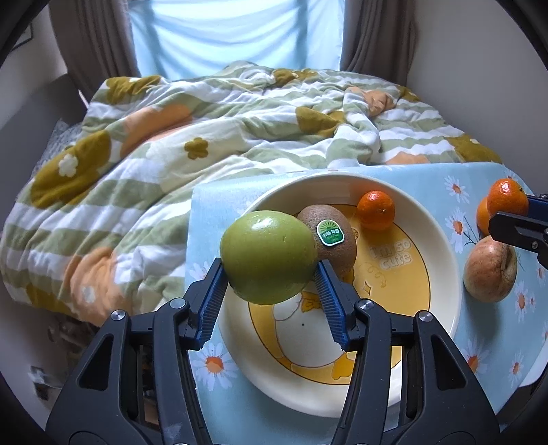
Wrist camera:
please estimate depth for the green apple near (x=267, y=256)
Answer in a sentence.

The green apple near (x=267, y=256) lies at roughly 9.2 cm from the camera.

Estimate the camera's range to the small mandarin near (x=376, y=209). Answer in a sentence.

From where the picture was taken, the small mandarin near (x=376, y=209) is about 16.2 cm away.

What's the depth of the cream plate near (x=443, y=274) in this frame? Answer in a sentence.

The cream plate near (x=443, y=274) appears at a camera distance of 13.8 cm.

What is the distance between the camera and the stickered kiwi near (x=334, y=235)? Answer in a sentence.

The camera depth at the stickered kiwi near (x=334, y=235) is 14.3 cm.

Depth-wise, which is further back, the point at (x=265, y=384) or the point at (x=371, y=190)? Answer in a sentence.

Between the point at (x=265, y=384) and the point at (x=371, y=190), the one lying at greater depth is the point at (x=371, y=190).

